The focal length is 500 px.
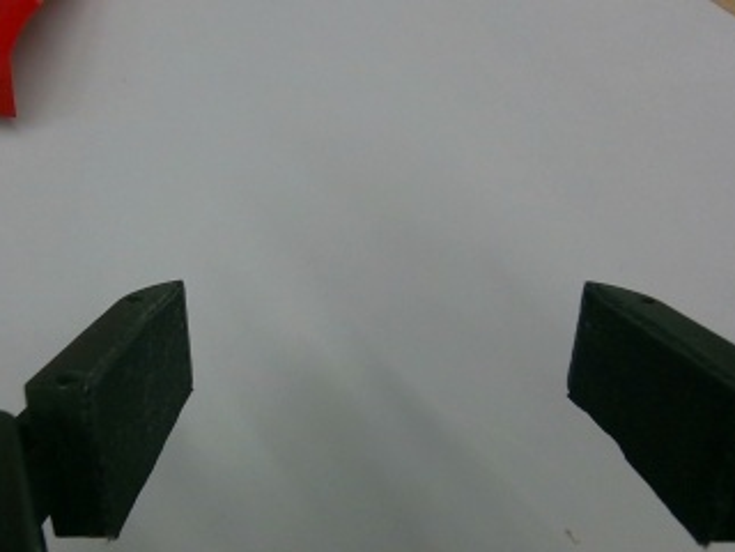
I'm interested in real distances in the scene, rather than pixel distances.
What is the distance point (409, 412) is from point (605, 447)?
59 millimetres

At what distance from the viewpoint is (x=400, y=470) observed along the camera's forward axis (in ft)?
0.423

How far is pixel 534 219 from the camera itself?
0.616 ft

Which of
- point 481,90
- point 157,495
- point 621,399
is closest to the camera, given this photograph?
point 621,399

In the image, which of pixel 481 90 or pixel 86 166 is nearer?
pixel 86 166

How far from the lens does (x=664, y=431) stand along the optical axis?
0.258ft

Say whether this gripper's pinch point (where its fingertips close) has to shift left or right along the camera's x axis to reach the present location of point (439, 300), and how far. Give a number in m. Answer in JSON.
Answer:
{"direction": "right", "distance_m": 0.021}

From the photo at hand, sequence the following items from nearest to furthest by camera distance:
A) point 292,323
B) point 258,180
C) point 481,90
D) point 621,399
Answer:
point 621,399 < point 292,323 < point 258,180 < point 481,90

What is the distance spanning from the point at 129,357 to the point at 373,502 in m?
0.078

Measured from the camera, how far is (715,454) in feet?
0.233

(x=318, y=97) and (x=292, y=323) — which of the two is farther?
(x=318, y=97)

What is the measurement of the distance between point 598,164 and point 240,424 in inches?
7.01

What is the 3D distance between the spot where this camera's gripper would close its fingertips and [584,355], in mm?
43

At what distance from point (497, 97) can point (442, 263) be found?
0.097 metres

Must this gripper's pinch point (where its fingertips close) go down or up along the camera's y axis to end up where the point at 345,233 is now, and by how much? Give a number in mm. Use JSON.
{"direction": "up", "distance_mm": 22}

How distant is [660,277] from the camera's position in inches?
7.44

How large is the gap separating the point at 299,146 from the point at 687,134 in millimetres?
187

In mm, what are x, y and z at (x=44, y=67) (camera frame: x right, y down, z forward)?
(-113, -73, 166)

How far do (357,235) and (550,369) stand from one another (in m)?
0.073

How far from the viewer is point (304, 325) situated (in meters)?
0.142

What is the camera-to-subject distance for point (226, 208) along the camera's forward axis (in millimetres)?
156

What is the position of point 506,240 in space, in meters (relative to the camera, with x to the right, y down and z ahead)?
(0.049, -0.013, 0.179)

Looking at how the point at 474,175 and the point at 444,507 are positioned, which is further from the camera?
the point at 474,175

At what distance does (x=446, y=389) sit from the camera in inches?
5.66

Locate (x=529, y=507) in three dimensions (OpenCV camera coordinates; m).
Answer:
(0.042, 0.061, 0.133)

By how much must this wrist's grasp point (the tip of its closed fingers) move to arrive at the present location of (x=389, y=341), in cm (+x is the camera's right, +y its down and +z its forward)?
(0.4, 1.1, 3.4)

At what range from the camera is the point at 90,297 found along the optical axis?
130mm
